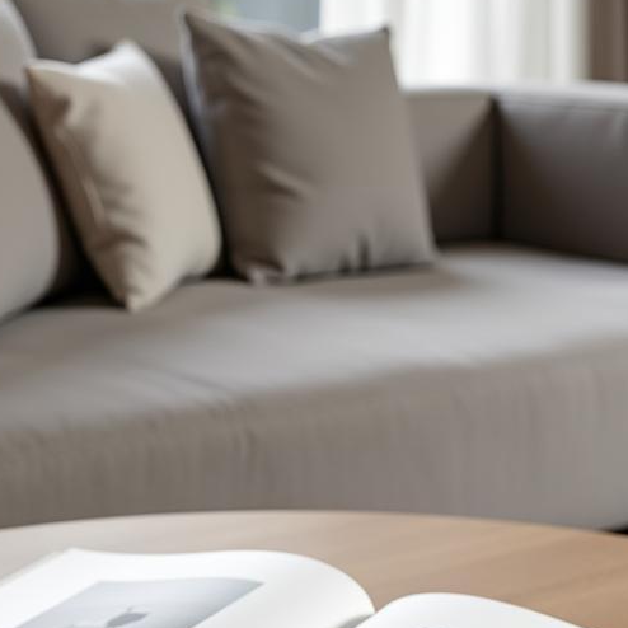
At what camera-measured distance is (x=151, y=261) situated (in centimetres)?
234

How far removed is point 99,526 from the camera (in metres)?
1.25

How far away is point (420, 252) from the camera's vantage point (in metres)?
2.72

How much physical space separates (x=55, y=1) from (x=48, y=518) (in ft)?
3.39

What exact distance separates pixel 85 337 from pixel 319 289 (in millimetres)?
476

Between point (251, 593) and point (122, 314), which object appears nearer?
point (251, 593)

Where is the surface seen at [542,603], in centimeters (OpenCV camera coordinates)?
(15, 19, 113)

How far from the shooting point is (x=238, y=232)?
8.46 feet

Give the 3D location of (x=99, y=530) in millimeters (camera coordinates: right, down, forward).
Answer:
(-154, 155, 1238)

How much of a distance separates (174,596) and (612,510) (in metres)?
1.47

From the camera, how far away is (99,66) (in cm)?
243

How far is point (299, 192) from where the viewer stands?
2.56 meters

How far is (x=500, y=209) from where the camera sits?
3.14m

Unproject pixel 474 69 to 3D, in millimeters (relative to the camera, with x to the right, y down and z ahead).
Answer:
(416, -634, 4540)

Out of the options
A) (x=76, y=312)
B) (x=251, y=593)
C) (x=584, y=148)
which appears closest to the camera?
(x=251, y=593)

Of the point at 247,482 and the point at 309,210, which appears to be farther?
the point at 309,210

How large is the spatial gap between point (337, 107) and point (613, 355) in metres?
0.59

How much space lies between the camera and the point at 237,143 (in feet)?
8.41

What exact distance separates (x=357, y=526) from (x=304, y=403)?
76 centimetres

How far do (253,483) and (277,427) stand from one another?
71 millimetres

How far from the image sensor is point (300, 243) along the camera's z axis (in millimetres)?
2564

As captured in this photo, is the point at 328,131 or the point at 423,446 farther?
the point at 328,131

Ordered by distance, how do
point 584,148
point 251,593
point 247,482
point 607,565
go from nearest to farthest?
point 251,593
point 607,565
point 247,482
point 584,148
